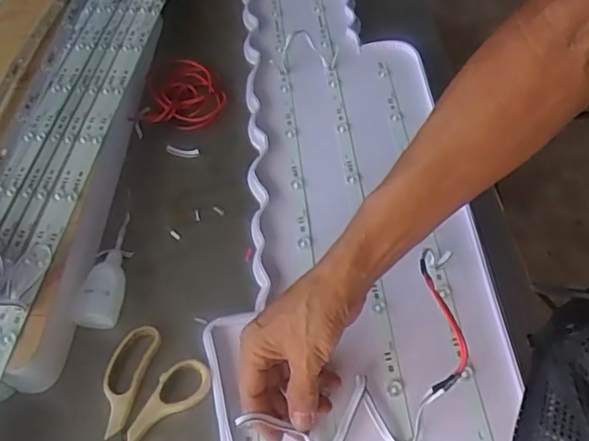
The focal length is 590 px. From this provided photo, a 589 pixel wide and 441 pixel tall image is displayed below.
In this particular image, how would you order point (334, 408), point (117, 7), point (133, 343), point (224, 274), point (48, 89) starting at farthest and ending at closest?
point (117, 7), point (48, 89), point (224, 274), point (133, 343), point (334, 408)

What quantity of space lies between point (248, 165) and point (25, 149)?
0.245 metres

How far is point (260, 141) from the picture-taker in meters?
0.681

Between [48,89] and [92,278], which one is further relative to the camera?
[48,89]

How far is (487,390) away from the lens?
491 mm

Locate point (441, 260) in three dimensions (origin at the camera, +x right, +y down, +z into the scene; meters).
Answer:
(0.139, 0.038, 0.556)

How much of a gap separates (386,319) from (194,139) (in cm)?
32.0

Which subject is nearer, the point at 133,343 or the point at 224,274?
the point at 133,343

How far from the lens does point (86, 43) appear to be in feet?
2.429

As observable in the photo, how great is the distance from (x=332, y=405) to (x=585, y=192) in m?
1.235

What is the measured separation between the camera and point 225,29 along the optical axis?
0.821 m

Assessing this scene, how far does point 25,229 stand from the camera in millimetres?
574

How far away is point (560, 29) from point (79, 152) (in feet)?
1.568

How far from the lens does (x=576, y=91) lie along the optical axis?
1.301 feet

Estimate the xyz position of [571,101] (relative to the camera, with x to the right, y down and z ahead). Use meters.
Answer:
(0.188, -0.081, 0.400)

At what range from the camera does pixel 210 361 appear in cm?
52.7

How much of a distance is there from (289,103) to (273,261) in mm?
236

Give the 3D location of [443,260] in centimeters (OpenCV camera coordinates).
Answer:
(14.1, 3.8, 55.5)

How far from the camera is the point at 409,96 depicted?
0.704 metres

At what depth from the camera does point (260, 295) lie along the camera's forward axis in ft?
1.838

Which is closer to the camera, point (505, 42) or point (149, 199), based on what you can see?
point (505, 42)

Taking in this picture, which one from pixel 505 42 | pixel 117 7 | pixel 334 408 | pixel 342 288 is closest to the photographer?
pixel 505 42

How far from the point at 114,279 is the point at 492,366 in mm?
360
